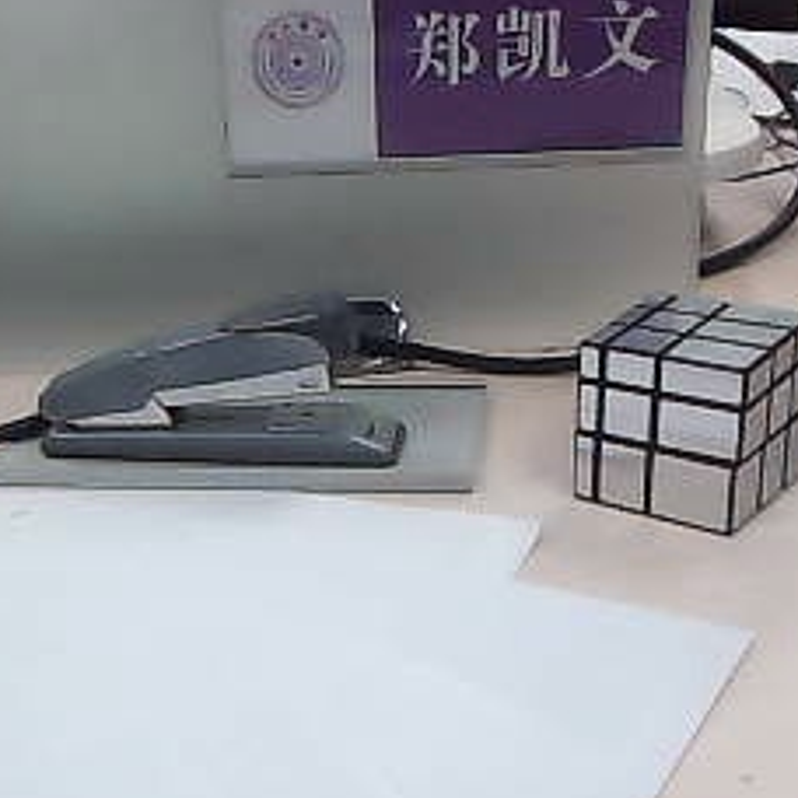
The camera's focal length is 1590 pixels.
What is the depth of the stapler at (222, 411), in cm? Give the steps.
Real size ≈ 5.4 cm
Opposite edges: (222, 320), (222, 463)
Size in pixels = 463 − 320 = 143 px
Depth = focal length × real size ÷ size in pixels = 1590 × 5.4 ÷ 143 = 60.0 cm
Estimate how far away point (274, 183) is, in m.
0.646
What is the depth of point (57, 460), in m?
0.598
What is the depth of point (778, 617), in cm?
46.6
